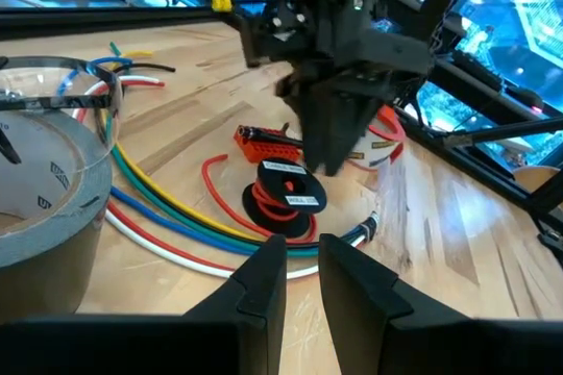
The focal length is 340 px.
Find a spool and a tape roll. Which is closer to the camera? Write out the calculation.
Spool: at (287, 183), depth ≈ 28.7 cm
Tape roll: at (8, 274), depth ≈ 10.7 cm
Compare the depths: 10.7 < 28.7
Answer: tape roll
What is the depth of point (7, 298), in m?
0.114
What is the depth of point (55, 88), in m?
0.126
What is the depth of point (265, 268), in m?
0.077
